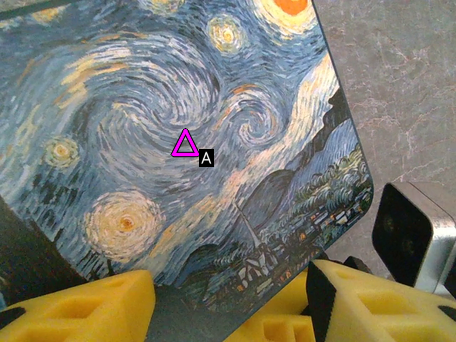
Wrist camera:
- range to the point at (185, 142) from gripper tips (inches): 1.9
